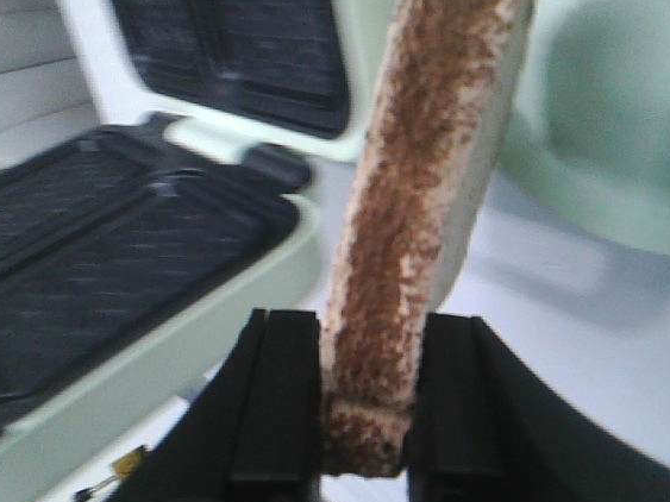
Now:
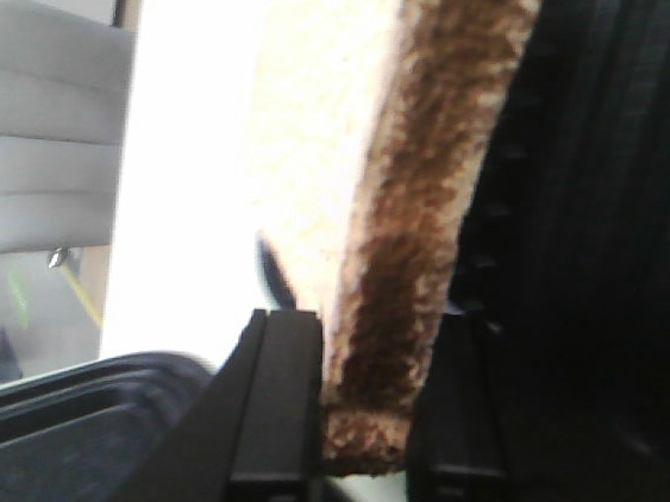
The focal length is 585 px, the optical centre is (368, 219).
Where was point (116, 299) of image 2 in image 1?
hidden
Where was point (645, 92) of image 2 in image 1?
out of view
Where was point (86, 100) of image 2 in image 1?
[49, 15]
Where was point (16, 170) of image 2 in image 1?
[20, 94]
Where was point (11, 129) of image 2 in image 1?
[0, 60]
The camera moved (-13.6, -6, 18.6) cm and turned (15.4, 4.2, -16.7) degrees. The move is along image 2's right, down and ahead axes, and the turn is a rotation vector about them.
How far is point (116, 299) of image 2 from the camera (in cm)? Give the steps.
In image 1: hidden, so can't triangulate
Depth by eye ≈ 49.7 cm
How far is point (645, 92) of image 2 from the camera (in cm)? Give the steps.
In image 1: out of view, so can't triangulate
Depth by eye ≈ 11.2 cm
